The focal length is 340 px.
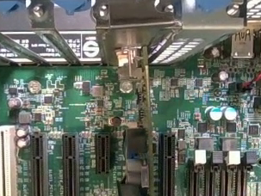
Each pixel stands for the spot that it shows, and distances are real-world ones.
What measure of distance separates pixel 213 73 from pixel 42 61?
10.8cm

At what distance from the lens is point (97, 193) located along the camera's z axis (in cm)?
21.9

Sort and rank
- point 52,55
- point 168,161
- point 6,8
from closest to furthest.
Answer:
point 6,8 → point 52,55 → point 168,161

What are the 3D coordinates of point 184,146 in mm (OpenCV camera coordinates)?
(35, 32, 222)

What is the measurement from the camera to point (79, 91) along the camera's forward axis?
220 mm

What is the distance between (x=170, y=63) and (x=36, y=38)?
98 mm

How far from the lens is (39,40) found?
0.465 ft

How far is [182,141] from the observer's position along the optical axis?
22.2 cm

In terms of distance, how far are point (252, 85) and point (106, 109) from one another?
0.296ft

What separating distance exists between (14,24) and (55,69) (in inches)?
4.30

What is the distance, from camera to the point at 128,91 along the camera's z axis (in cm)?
22.0

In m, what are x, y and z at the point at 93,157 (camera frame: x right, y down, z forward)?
(-0.024, 0.039, 0.219)

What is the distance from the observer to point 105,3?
0.106 metres

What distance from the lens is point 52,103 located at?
0.716ft

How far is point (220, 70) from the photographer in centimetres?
22.4

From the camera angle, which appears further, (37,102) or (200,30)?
(37,102)

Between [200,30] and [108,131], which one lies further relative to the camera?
[108,131]

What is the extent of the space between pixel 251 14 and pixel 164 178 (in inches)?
4.26

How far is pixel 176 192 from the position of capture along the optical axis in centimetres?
22.1

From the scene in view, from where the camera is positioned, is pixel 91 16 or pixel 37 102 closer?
pixel 91 16

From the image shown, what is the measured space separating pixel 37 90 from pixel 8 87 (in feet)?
0.063

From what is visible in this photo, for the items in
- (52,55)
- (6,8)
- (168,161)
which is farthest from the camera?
(168,161)

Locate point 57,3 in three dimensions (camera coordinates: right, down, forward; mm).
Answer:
(-21, -28, 100)
